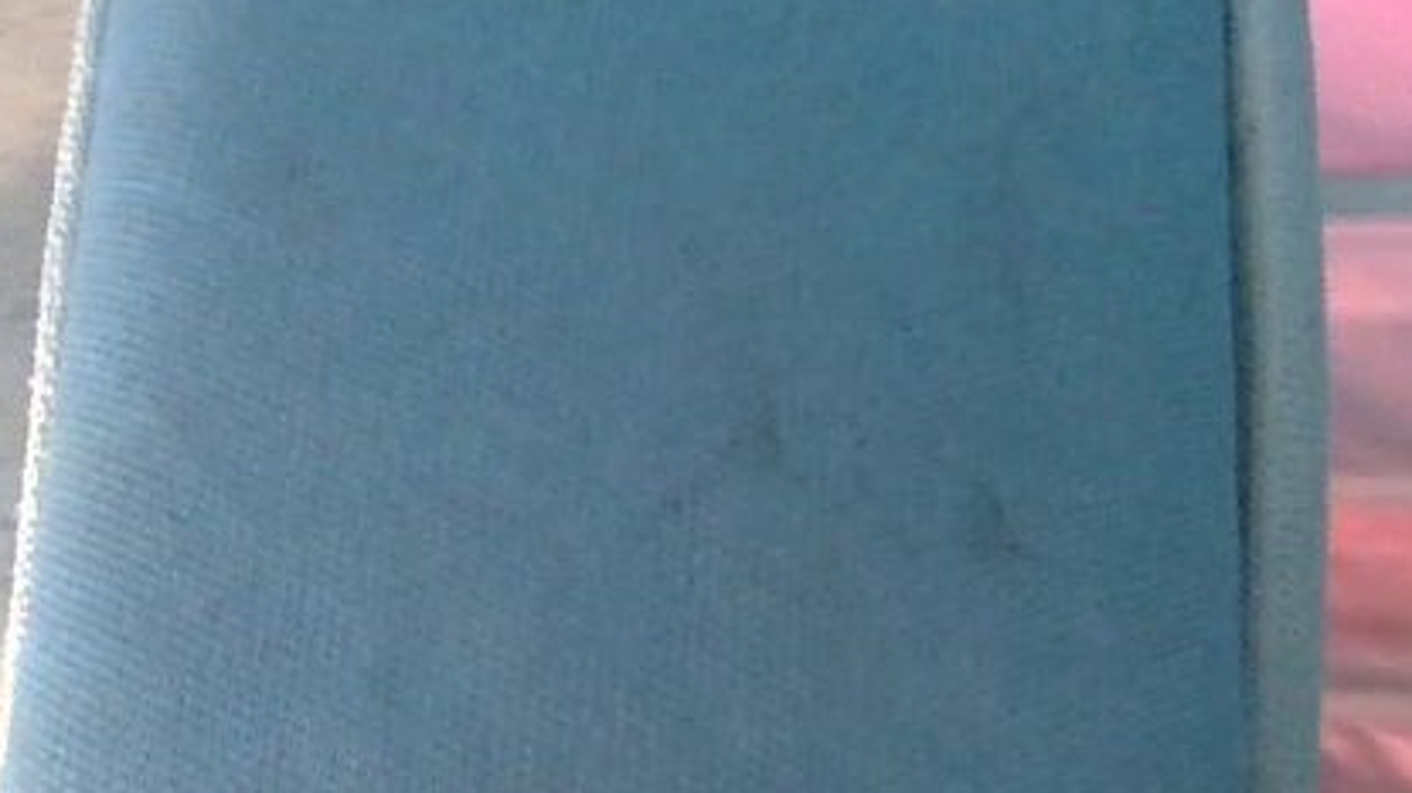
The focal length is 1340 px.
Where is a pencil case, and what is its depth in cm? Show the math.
Location: (648, 621)
Endpoints: (18, 585), (1321, 585)
Size in the image = 1321 - 18 = 1303 px
Actual size ≈ 7.3 cm
Distance = focal length × actual size / size in the image = 1340 × 7.3 / 1303 = 7.5 cm
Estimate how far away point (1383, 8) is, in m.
0.238
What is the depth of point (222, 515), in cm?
7.1
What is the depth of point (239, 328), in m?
0.073
